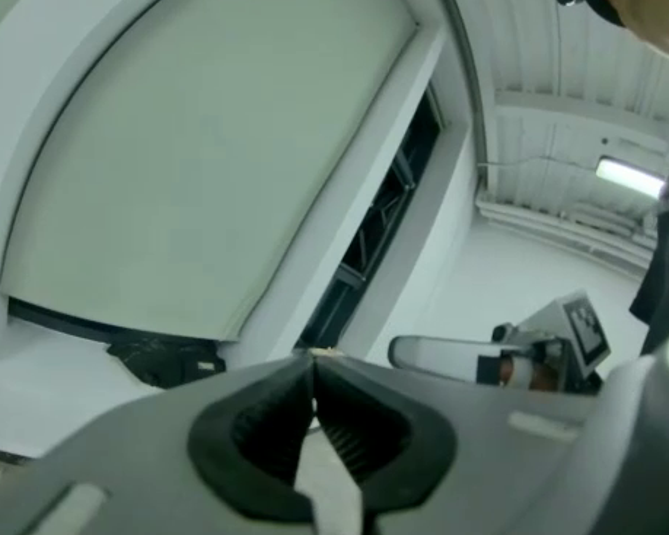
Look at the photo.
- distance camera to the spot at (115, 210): 32.6 cm.
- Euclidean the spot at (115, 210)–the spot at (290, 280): 54.2 cm.
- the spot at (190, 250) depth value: 48.9 cm.
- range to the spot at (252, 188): 56.2 cm.
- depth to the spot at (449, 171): 139.5 cm.
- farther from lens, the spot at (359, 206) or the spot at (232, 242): The spot at (359, 206).
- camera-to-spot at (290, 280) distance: 73.0 cm.
